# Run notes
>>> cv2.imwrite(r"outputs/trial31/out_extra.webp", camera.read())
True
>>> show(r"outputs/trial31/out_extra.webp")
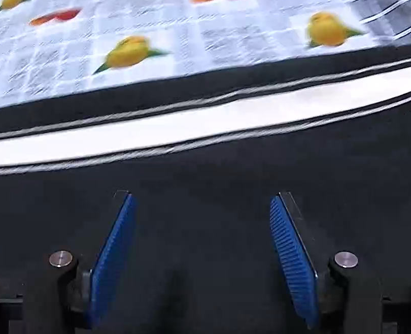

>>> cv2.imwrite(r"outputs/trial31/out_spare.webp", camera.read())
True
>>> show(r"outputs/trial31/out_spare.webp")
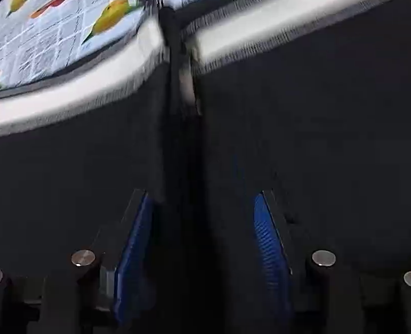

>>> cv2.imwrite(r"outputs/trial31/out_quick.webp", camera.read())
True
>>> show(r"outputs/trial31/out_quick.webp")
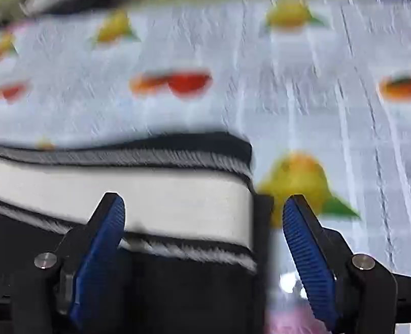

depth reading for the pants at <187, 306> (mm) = 119
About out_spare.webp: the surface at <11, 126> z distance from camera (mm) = 250
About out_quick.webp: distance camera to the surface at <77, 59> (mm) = 384
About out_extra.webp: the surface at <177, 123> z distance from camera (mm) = 249
